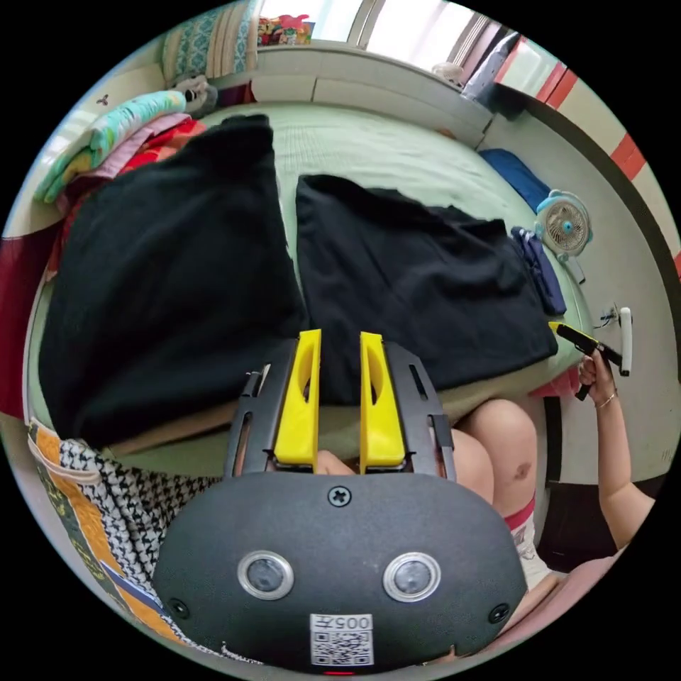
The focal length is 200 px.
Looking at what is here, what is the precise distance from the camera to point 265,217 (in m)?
0.199

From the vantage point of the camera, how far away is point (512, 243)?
468 mm

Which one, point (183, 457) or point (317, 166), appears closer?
point (183, 457)

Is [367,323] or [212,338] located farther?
[367,323]

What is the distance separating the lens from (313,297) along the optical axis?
0.296m

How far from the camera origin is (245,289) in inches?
7.53

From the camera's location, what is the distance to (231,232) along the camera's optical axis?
0.182 metres

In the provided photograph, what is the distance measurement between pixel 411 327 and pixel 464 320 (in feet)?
0.403

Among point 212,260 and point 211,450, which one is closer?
point 212,260

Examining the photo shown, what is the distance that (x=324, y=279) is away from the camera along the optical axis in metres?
0.308

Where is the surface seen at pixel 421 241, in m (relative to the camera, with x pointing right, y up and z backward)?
(0.164, 0.218, -0.373)

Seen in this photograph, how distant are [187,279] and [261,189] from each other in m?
0.144

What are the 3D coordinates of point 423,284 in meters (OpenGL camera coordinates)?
(0.145, 0.110, -0.339)

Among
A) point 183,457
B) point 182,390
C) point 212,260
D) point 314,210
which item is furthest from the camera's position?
point 314,210

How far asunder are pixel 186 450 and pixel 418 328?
432 mm

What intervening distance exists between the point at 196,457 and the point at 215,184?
1.288ft

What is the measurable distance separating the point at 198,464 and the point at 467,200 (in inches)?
40.85

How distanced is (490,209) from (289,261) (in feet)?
2.818

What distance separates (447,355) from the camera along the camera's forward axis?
1.075ft

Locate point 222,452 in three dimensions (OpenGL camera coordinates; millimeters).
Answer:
(-188, -167, -246)

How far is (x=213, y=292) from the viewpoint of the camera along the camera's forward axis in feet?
0.565

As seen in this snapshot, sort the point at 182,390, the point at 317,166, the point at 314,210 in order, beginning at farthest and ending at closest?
1. the point at 317,166
2. the point at 314,210
3. the point at 182,390

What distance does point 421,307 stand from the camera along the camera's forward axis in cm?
33.2
